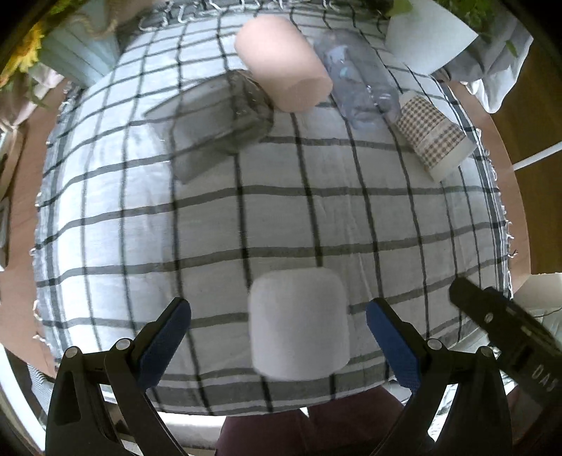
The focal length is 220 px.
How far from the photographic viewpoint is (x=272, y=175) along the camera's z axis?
0.598ft

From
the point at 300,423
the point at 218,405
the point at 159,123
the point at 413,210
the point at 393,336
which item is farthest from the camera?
the point at 300,423

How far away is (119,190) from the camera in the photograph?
0.553 feet

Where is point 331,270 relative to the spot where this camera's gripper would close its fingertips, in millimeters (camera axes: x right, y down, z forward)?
(45, -8, 46)

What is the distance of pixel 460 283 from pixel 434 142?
14.1 centimetres

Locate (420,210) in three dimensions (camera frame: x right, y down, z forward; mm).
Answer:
(150, -29, 191)

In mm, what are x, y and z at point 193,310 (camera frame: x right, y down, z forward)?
(-71, 60, 164)

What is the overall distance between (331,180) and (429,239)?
0.409ft

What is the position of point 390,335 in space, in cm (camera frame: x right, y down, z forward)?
(4.9, 4.3, 7.9)

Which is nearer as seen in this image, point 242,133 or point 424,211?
point 242,133

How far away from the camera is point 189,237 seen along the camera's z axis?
171 millimetres

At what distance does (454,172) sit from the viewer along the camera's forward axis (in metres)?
0.203

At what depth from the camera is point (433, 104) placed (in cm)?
21.7

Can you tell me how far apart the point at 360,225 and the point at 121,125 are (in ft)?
0.929

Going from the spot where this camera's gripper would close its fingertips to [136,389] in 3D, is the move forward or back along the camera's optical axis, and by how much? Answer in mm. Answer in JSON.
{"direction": "back", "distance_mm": 88}

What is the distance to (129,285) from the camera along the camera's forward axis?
16.0 centimetres

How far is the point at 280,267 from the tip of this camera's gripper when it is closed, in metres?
0.044

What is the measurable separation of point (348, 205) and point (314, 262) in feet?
0.195

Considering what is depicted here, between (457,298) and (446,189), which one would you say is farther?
(446,189)

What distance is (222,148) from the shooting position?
0.160 m

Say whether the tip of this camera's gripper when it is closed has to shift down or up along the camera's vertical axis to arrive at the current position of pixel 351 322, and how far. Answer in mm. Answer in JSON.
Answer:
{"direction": "down", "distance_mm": 39}

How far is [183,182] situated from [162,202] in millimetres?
26

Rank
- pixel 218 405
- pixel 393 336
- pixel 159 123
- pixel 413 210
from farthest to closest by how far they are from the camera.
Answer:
pixel 413 210, pixel 218 405, pixel 159 123, pixel 393 336

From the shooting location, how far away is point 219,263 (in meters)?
0.170

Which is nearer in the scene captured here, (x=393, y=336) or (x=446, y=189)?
(x=393, y=336)

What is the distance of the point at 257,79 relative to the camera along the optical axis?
0.533ft

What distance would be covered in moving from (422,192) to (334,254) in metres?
0.127
